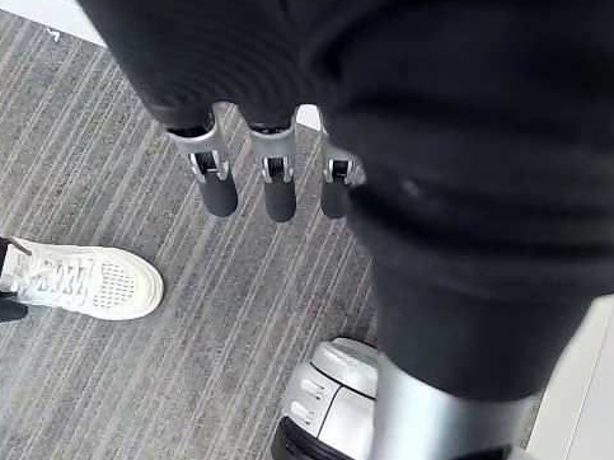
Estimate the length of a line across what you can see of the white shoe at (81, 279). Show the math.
Real size ≈ 9.2 cm
Opposite edges: (76, 311), (88, 247)
Size in the image = √((88 - 76)² + (311 - 247)²) = 65 px
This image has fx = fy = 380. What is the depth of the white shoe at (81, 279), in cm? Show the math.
Distance from the camera = focal length × real size / size in the image = 380 × 9.2 / 65 = 53.8 cm
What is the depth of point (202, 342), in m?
0.584
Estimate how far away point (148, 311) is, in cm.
58.3
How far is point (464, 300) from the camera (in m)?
0.071
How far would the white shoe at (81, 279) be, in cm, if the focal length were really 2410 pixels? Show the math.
Distance from the camera = focal length × real size / size in the image = 2410 × 9.2 / 65 = 341.1 cm
